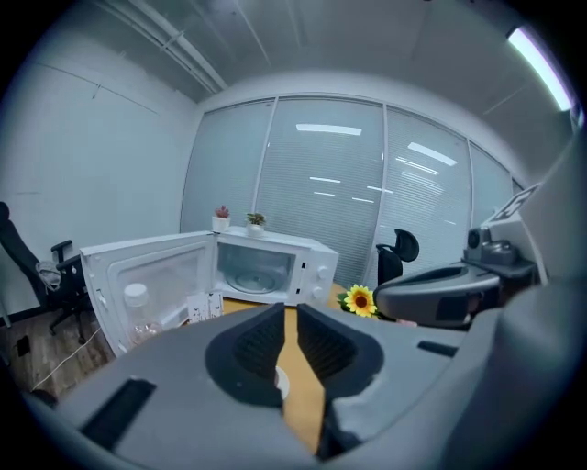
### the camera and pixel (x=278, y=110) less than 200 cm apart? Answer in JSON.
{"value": true}

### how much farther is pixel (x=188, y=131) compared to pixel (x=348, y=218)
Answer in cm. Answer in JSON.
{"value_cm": 20.7}

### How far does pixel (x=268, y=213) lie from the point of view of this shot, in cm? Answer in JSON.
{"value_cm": 125.2}

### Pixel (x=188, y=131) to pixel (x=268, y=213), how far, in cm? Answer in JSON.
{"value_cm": 164.8}

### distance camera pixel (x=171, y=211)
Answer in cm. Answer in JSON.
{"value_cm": 137.4}

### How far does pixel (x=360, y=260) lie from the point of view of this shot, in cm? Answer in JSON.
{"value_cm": 110.3}

